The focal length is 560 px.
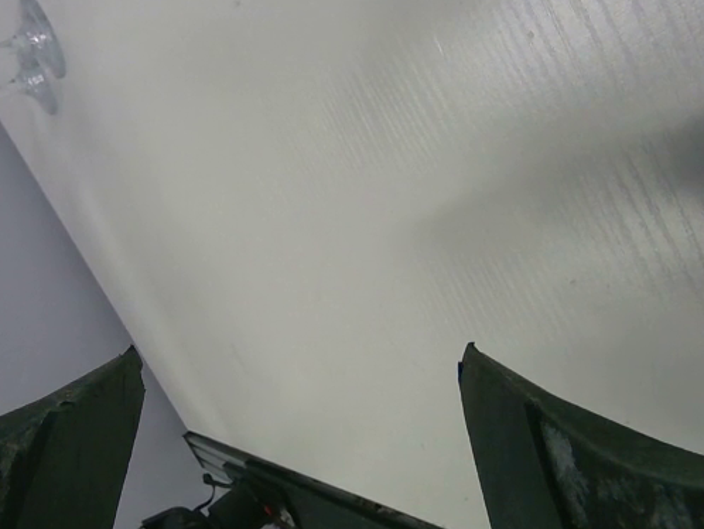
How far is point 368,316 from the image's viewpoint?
0.297 metres

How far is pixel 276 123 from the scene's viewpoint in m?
0.276

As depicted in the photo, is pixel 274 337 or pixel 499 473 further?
pixel 274 337

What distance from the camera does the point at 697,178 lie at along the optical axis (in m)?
0.147

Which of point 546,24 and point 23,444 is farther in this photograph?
point 546,24

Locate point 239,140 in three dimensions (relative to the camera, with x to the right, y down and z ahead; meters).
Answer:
(-0.063, -0.069, 0.309)

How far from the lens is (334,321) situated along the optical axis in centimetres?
32.9

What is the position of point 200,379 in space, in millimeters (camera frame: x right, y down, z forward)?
(-183, 138, 651)

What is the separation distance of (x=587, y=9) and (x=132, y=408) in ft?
0.505

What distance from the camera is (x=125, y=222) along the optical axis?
56.7 cm

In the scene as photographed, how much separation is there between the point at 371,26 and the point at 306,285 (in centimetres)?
16.7

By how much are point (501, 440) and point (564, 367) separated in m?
0.107

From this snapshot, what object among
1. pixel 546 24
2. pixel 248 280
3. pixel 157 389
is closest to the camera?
pixel 546 24

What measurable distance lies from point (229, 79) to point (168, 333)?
0.439m

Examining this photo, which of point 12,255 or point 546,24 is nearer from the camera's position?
point 546,24

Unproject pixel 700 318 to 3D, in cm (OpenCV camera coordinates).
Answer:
(10.0, 1.6, 16.3)

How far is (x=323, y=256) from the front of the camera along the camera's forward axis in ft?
0.996

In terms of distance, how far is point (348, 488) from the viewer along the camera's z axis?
1.472ft

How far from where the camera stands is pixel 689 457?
0.080 meters

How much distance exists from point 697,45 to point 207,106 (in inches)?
9.83

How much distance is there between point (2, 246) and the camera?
0.829 meters

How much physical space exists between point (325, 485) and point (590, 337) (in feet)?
1.204

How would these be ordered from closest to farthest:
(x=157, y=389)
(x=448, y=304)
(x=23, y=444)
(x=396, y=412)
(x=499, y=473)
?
(x=23, y=444), (x=499, y=473), (x=448, y=304), (x=396, y=412), (x=157, y=389)
